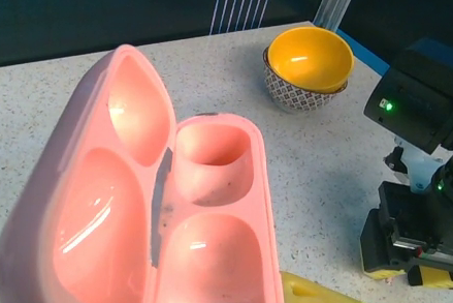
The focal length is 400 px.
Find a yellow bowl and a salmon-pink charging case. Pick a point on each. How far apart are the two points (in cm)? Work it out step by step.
Yellow bowl: at (311, 58), depth ≈ 56.5 cm
Salmon-pink charging case: at (137, 244), depth ≈ 6.5 cm
Offset in the image plane ≈ 20.8 cm
Depth offset = 56.5 - 6.5 = 50.0 cm
Straight-line distance = sqrt(offset in the image plane^2 + depth offset^2) = sqrt(20.8^2 + 50.0^2) = 54.2 cm
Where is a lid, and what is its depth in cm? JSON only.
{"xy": [75, 271], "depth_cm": 5.4}
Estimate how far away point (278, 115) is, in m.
0.552
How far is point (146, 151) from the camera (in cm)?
7.7
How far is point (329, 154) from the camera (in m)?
0.517
